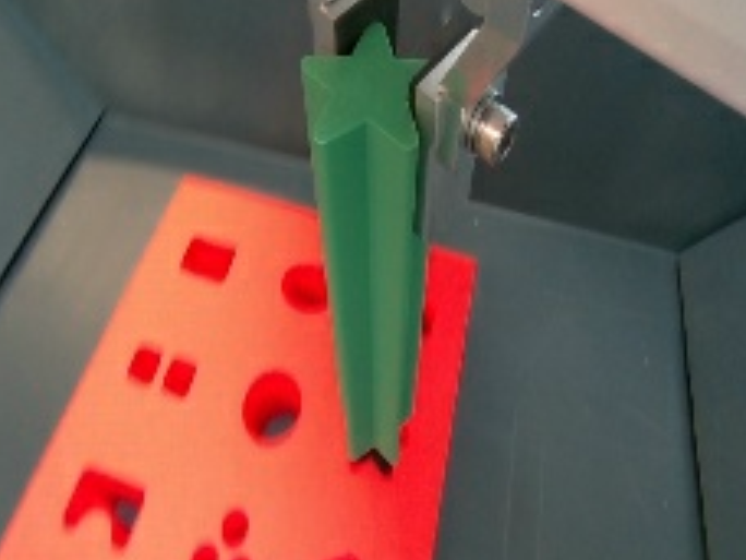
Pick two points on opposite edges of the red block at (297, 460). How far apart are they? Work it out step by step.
Actual size ≈ 22.8 cm
Edges: (77, 394), (440, 503)
Size in pixels = √((440 − 77)² + (503 − 394)²) = 379 px
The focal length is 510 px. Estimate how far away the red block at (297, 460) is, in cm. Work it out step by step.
Depth = focal length × actual size ÷ size in pixels = 510 × 22.8 ÷ 379 = 30.7 cm
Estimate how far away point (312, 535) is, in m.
0.281
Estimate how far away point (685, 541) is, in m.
0.327
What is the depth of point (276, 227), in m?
0.375
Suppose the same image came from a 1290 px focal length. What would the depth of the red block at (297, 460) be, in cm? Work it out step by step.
Depth = focal length × actual size ÷ size in pixels = 1290 × 22.8 ÷ 379 = 77.6 cm
